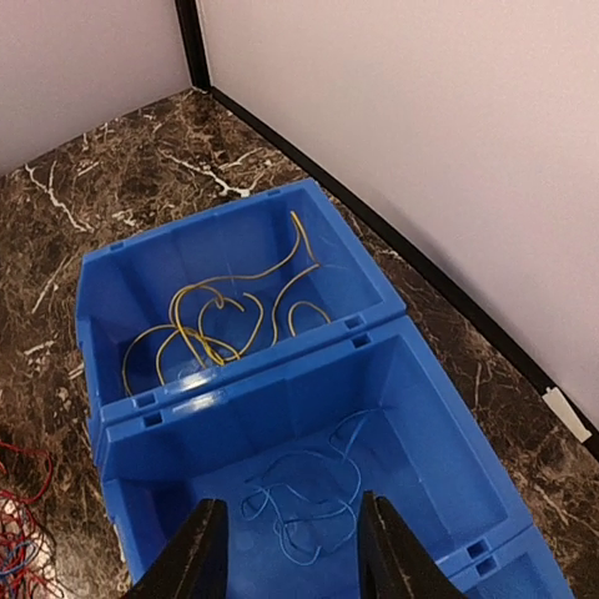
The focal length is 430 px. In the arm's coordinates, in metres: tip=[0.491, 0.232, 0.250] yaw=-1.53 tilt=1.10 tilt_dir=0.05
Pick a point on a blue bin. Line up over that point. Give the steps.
Blue bin: pixel (130, 281)
Spot straight below the gripper: (301, 560)
Gap right in the picture ≈ -0.142 m
Gap up in the picture ≈ 0.208 m
Picture right, in the arm's axes = (cos(yaw), sin(yaw)) = (cos(-1.53), sin(-1.53)) = (0.041, -0.999)
Picture up, in the arm's axes = (-sin(yaw), cos(yaw)) = (0.999, 0.041)
Move = gap right × picture right + gap up × picture up = -0.142 × (0.041, -0.999) + 0.208 × (0.999, 0.041) = (0.202, 0.150) m
Target = tip + move = (0.491, 0.232) + (0.202, 0.150) = (0.693, 0.382) m
Length of the move = √(0.202² + 0.150²) = 0.252 m
Already lined up (within 0.02 m)? 0.252 ≥ 0.02, so no
